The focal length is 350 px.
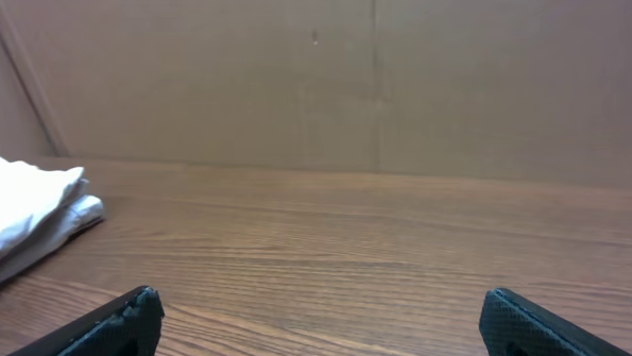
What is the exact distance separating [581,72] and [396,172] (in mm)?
308

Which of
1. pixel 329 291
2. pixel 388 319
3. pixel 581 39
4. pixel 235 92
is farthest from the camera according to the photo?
pixel 235 92

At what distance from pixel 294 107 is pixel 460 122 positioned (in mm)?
291

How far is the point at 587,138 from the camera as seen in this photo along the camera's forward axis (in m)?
0.508

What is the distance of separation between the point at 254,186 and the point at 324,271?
0.282 m

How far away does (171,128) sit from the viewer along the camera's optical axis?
0.758m

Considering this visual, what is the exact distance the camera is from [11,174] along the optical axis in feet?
1.761

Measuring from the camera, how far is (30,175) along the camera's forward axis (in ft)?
1.769

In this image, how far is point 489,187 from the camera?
555mm

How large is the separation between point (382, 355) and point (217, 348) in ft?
0.493

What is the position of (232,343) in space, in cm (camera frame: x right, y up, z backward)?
(-7.8, -15.4, -31.8)

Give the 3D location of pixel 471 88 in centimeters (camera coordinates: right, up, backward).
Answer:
(24.2, 13.9, -53.2)

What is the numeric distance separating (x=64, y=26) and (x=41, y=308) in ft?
2.058

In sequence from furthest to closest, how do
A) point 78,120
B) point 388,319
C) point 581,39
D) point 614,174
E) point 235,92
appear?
point 78,120 → point 235,92 → point 614,174 → point 581,39 → point 388,319

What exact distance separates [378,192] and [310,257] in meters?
0.194

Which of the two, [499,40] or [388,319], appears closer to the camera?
[388,319]

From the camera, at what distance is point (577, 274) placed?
0.358 m

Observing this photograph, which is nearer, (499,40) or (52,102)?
(499,40)

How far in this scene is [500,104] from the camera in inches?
20.80

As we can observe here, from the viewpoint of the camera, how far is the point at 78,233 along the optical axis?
0.531 metres

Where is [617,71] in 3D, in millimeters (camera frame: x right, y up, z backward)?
(414, 146, -463)

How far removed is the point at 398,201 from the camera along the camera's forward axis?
54.0 cm

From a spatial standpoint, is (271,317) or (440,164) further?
(440,164)
